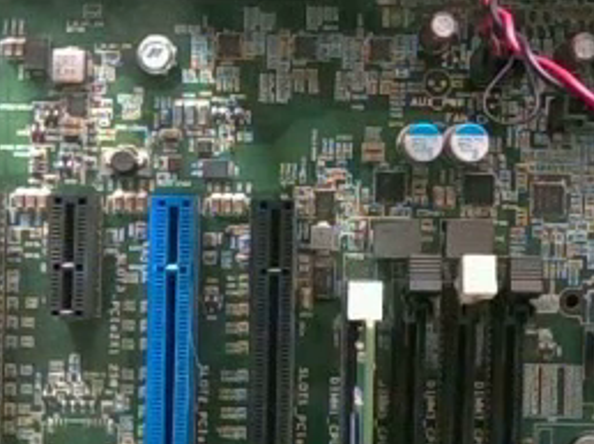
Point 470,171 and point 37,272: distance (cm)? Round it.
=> 9
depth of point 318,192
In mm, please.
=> 192
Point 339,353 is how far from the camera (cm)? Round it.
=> 19
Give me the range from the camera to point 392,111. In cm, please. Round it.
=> 19
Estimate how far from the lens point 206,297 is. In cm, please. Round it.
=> 19
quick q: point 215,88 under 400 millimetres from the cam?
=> yes
